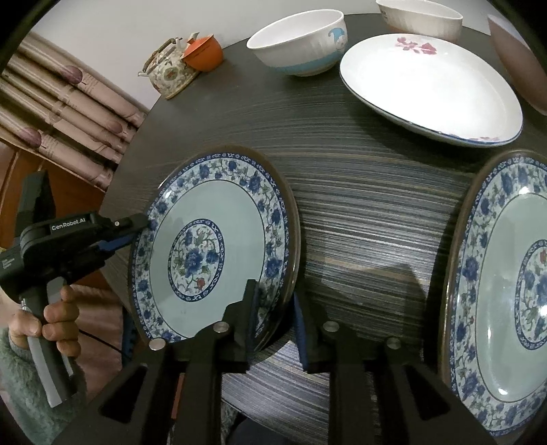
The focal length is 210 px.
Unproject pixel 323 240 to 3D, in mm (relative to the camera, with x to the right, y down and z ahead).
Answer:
(33, 6, 133)

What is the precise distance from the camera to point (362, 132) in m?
0.143

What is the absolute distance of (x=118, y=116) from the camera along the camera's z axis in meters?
0.705

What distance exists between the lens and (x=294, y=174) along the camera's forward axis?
16.0cm

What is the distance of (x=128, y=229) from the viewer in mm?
184

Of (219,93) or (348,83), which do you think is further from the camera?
(219,93)

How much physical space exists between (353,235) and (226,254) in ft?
0.306

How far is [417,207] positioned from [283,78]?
22.0cm

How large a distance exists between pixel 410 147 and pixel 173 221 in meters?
0.222

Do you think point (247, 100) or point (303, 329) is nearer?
point (303, 329)

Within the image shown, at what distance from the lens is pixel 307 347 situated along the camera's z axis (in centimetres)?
6.8

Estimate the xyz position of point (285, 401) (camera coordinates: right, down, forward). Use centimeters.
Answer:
(1.0, 11.5, 10.7)

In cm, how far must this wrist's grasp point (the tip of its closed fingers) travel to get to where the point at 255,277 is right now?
1.6

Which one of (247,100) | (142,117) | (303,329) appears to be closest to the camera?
(303,329)

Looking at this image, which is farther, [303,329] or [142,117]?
[142,117]

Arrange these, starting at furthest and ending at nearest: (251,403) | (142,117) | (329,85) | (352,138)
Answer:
(142,117), (329,85), (352,138), (251,403)

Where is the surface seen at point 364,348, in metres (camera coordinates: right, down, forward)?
(0.035, 0.045, 0.065)

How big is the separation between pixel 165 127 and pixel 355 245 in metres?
0.392

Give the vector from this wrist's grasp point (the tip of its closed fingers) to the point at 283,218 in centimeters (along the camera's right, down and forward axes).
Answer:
(0.7, -4.4, 0.3)

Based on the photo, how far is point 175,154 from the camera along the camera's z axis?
267 mm

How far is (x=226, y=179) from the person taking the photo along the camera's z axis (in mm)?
176

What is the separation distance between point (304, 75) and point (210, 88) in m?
0.202

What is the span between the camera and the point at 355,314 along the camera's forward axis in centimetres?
11.0

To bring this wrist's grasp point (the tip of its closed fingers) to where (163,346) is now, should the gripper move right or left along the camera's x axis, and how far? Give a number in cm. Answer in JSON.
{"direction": "left", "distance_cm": 4.2}

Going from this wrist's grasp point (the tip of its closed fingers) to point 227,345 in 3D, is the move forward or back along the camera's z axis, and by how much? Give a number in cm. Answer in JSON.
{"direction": "back", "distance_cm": 5.7}

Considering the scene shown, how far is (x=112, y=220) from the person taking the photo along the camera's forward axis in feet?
1.062

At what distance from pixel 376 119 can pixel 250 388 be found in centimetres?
23.0
